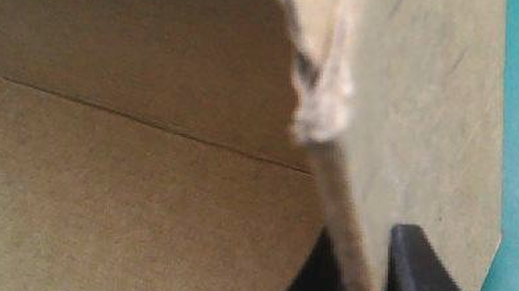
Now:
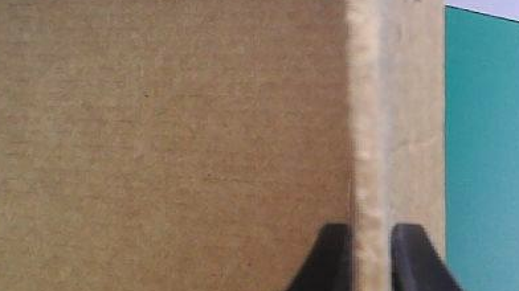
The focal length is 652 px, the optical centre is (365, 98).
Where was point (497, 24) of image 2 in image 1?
out of view
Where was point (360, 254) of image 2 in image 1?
moved
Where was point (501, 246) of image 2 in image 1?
out of view
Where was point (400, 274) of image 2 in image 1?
on the gripper
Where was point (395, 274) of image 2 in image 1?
on the gripper
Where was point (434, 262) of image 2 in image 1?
on the gripper
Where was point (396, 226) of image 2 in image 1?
on the gripper
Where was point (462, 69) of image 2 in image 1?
out of view
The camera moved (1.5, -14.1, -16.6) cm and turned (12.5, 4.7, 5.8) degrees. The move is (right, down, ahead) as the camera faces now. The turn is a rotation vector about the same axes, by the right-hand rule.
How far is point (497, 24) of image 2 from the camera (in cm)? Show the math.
Match in image 1: out of view, so can't triangulate
Estimated depth ~ 64.8 cm
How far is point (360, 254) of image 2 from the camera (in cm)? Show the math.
Match in image 1: it moved, so can't triangulate
Estimated depth ~ 9.9 cm
